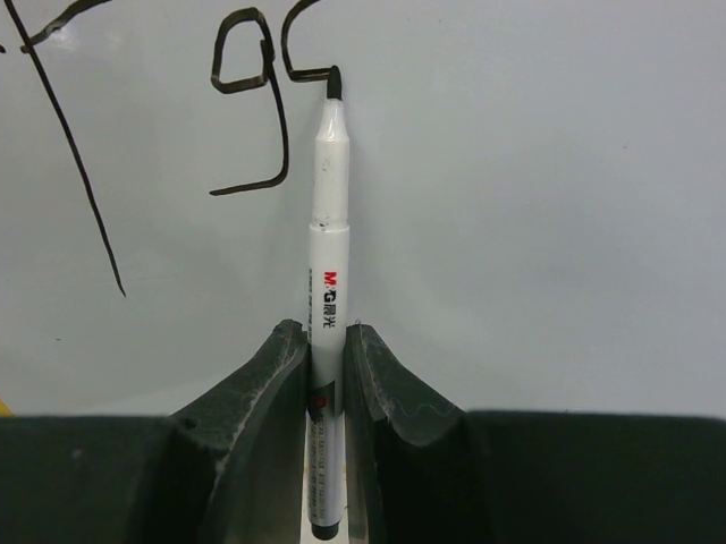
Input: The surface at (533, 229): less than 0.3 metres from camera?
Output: Yes.
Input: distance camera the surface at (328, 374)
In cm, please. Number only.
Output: 12.5
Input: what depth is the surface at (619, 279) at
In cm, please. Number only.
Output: 15.7
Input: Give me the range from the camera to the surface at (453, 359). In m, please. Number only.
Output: 0.184
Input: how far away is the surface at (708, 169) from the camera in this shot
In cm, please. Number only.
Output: 13.1
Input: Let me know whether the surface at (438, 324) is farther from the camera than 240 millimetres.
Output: No.
